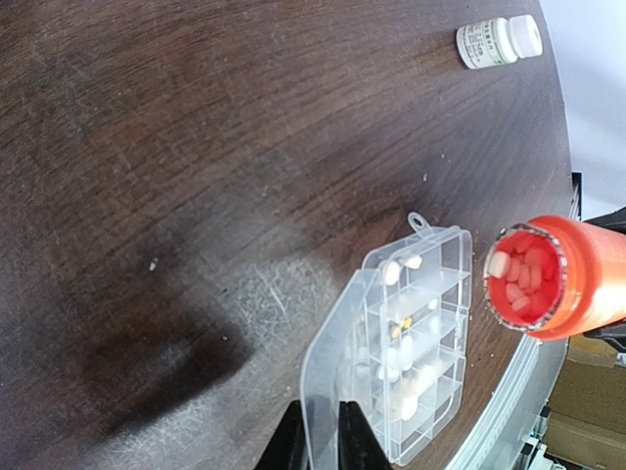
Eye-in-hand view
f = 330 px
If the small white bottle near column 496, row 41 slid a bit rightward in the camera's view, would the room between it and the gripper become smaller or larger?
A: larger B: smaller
A
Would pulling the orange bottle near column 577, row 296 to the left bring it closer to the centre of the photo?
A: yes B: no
A
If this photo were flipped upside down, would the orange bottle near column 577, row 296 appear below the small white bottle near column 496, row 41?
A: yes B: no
B
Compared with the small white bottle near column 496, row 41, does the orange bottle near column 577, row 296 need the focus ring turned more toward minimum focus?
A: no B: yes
B
